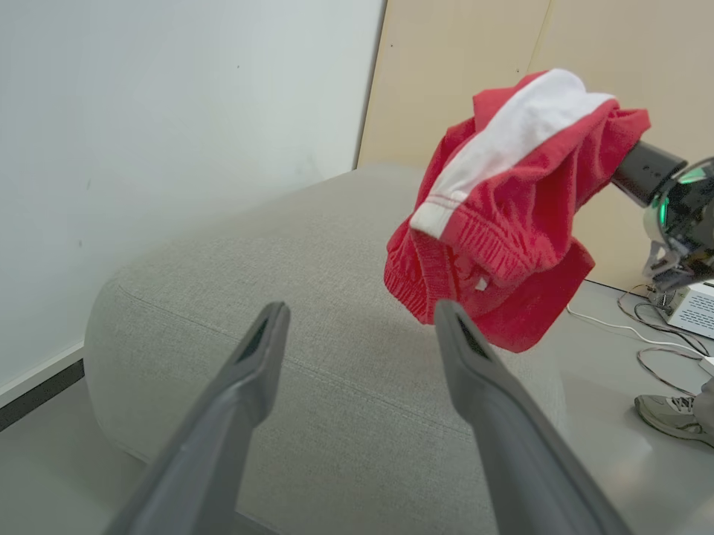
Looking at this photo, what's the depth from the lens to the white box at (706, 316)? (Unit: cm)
126.1 centimeters
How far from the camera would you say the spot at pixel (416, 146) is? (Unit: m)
1.534 meters
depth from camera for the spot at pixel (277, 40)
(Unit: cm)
89.8 centimeters
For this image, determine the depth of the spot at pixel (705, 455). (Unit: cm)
77.0 centimeters
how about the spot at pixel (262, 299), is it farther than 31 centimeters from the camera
yes
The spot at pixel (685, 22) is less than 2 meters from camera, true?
yes
